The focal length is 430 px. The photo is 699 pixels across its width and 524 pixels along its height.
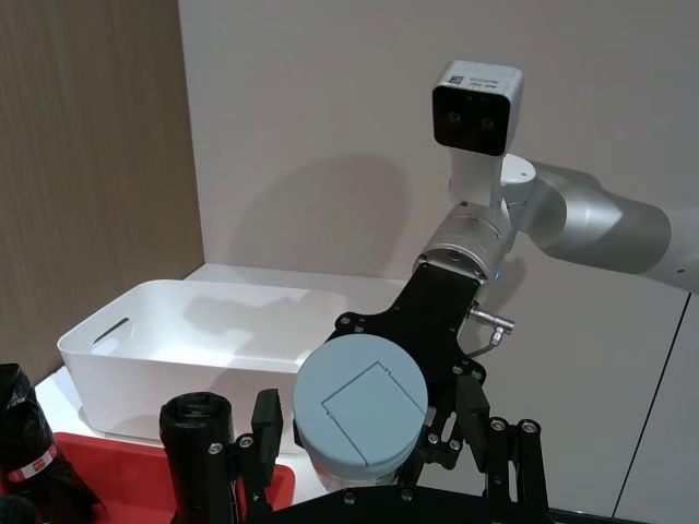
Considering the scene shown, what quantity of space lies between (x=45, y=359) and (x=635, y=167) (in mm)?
1016

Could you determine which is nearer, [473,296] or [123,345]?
[473,296]

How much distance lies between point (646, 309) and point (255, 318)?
2.654 ft

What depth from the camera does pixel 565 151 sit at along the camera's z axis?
803 millimetres

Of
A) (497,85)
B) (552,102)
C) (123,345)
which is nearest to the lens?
(497,85)

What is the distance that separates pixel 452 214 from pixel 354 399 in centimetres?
21.6

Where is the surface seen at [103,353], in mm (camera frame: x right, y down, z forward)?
(-316, 123, 542)

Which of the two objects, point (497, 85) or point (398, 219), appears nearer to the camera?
point (497, 85)

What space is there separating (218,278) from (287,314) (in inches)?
13.70

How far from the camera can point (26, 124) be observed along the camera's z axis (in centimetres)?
52.1

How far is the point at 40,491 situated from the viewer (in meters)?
0.327

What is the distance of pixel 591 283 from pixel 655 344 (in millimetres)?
206

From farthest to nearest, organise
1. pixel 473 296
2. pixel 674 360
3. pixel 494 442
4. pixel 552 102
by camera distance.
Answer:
pixel 674 360 → pixel 552 102 → pixel 473 296 → pixel 494 442

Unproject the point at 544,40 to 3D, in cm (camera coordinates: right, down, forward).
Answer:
(33.8, -37.7, 74.6)

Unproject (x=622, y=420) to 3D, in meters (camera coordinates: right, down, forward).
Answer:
(0.628, 0.383, 0.989)

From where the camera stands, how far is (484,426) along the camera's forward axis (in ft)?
0.506

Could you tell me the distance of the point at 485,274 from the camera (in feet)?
0.949

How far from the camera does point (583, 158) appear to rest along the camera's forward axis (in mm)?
803

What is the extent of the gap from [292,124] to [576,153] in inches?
21.51

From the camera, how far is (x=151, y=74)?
74.7 cm

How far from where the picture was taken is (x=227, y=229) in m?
0.946

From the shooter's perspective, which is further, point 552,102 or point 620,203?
point 552,102

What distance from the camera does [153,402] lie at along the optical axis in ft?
1.453
